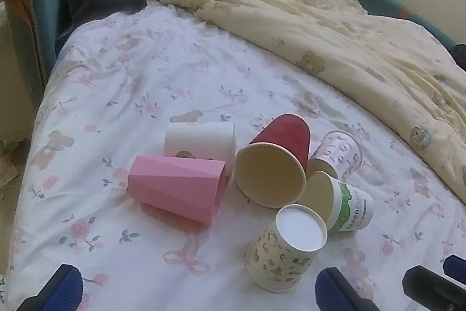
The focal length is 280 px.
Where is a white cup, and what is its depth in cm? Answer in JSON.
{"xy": [201, 139], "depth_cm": 30.9}
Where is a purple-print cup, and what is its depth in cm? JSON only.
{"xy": [339, 152], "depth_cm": 32.7}
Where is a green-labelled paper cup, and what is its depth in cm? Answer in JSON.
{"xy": [349, 207], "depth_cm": 27.6}
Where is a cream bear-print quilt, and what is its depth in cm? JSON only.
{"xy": [375, 50], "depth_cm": 62.7}
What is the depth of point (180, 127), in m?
0.32
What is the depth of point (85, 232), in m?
0.26
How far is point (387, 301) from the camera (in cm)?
25.4
